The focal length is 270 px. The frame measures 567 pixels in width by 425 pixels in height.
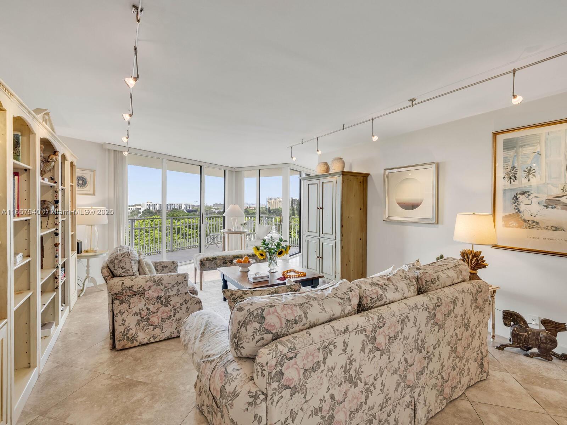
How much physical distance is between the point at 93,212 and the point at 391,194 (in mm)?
4360

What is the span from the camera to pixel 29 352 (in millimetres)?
2055

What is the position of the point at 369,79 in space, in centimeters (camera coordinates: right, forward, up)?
(70, 223, 109)

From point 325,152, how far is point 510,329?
11.8 ft

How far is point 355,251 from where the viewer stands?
4219mm

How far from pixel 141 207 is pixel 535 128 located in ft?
19.1

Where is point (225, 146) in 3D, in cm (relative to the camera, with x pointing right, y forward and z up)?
(-99, 472, 113)

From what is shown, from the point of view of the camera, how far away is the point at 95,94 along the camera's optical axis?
8.38 feet

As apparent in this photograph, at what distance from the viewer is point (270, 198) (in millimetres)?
6879

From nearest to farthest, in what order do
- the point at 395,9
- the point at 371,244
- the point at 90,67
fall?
1. the point at 395,9
2. the point at 90,67
3. the point at 371,244

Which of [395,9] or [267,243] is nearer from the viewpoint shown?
[395,9]

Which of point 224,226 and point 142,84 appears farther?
point 224,226

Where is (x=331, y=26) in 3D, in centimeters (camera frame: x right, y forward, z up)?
(28, 160, 109)

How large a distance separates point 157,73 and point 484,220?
3.21m

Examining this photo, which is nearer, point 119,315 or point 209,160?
point 119,315

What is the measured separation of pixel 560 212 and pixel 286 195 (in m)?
4.76

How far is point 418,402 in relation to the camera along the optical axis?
1686 mm

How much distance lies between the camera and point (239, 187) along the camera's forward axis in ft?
23.6

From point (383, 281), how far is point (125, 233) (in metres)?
4.68

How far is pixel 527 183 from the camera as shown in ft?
8.94

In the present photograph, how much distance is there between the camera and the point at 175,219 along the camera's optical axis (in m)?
5.88

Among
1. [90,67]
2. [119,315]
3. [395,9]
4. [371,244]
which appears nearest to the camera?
[395,9]

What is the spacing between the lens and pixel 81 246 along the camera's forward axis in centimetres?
408
